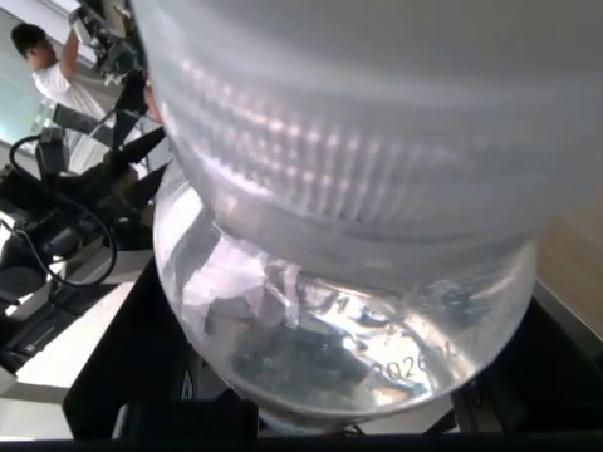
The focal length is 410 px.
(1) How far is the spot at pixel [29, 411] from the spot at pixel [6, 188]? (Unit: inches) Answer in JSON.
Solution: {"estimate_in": 59.7}
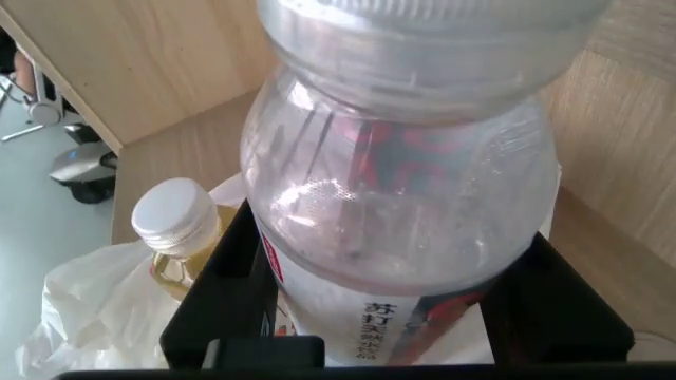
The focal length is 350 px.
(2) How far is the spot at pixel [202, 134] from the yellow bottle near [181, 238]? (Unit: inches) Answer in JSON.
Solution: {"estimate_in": 16.5}
